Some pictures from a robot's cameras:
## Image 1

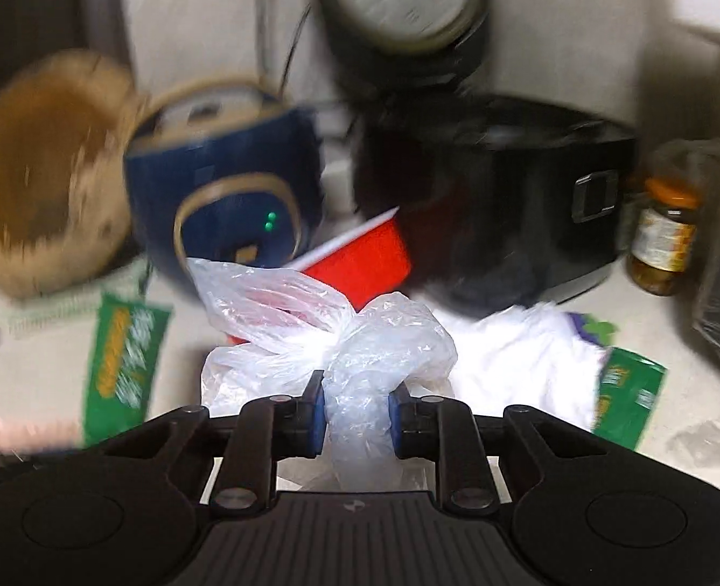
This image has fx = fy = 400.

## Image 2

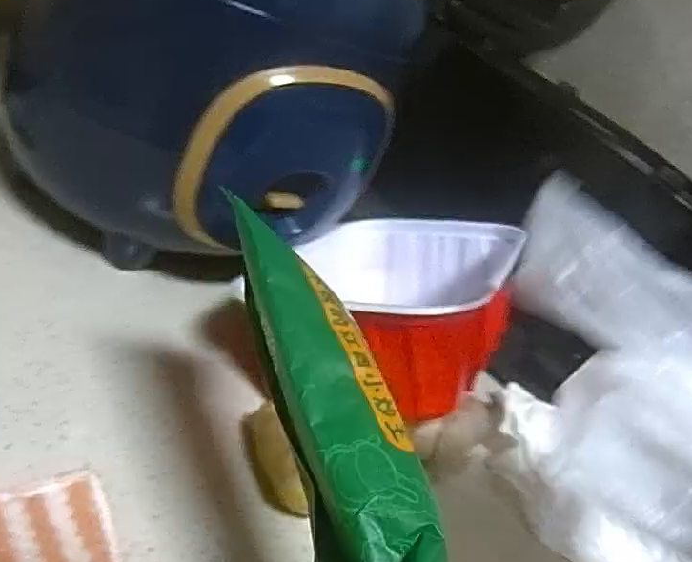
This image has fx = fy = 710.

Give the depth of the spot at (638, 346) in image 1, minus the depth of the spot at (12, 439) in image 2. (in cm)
5.8cm
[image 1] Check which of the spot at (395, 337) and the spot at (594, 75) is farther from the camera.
the spot at (594, 75)
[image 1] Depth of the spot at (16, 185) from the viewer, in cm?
about 39.9cm
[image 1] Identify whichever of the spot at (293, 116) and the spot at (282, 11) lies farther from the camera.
the spot at (282, 11)
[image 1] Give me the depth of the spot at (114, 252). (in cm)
about 46.2cm
